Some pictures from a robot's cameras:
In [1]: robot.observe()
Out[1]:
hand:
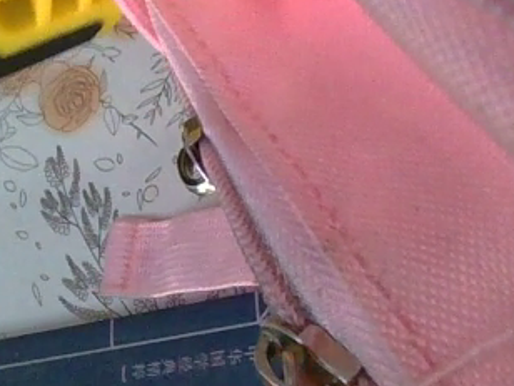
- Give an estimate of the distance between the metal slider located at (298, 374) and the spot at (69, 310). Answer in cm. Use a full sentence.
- Going straight from the metal slider located at (298, 374) to the spot at (69, 310) covers 15.5 cm.
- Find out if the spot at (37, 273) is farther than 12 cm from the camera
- Yes
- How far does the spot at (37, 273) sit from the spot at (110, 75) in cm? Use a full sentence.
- Measured in 3D, the distance from the spot at (110, 75) to the spot at (37, 273) is 7.6 cm.
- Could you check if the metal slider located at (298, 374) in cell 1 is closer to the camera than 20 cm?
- Yes
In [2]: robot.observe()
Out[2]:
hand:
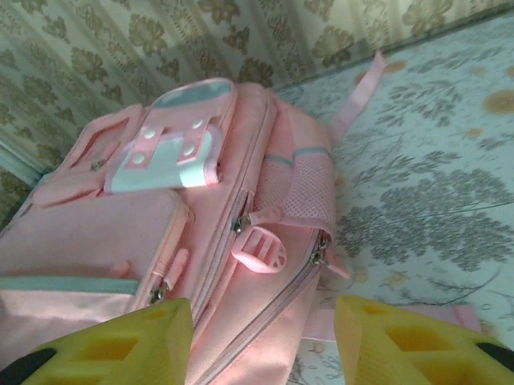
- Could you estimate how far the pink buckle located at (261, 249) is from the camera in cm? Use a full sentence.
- From where the picture was taken, the pink buckle located at (261, 249) is about 22.2 cm away.
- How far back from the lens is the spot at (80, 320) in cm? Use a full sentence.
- The spot at (80, 320) lies at roughly 20.9 cm from the camera.
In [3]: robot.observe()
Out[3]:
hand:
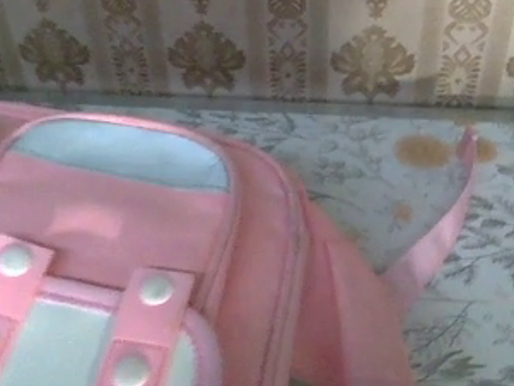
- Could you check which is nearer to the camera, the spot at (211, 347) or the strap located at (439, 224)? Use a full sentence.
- In this photo, of the spot at (211, 347) and the strap located at (439, 224), the one closer to the camera is the spot at (211, 347).
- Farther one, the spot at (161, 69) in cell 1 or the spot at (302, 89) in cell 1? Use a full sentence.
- Ranking the spot at (161, 69) in cell 1 and the spot at (302, 89) in cell 1 by depth, the farther comes out as the spot at (161, 69) in cell 1.
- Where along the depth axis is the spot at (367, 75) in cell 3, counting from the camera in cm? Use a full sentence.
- The distance between the camera and the spot at (367, 75) in cell 3 comes out to 56.5 cm.
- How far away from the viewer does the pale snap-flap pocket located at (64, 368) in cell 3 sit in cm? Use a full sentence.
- Seen from the camera, the pale snap-flap pocket located at (64, 368) in cell 3 lies at a depth of 23.9 cm.
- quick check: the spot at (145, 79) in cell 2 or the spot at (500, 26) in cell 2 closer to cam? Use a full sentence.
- Of the spot at (500, 26) in cell 2 and the spot at (145, 79) in cell 2, the one nearer the lens is the spot at (500, 26) in cell 2.
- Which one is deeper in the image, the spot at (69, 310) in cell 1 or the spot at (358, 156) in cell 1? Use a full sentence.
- Between the spot at (358, 156) in cell 1 and the spot at (69, 310) in cell 1, the more distant from the lens is the spot at (69, 310) in cell 1.
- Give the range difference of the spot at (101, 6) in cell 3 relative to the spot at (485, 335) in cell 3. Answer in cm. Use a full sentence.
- How much farther the spot at (101, 6) in cell 3 is than the spot at (485, 335) in cell 3 from the camera: 16.4 cm.
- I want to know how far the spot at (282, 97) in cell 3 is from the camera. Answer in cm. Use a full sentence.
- The camera sees the spot at (282, 97) in cell 3 at a depth of 59.0 cm.
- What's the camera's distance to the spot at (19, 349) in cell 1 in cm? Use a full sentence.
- The spot at (19, 349) in cell 1 has a depth from the camera of 21.5 cm.
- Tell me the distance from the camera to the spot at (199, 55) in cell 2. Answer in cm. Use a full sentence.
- Looking through the camera, the spot at (199, 55) in cell 2 is about 54.6 cm away.
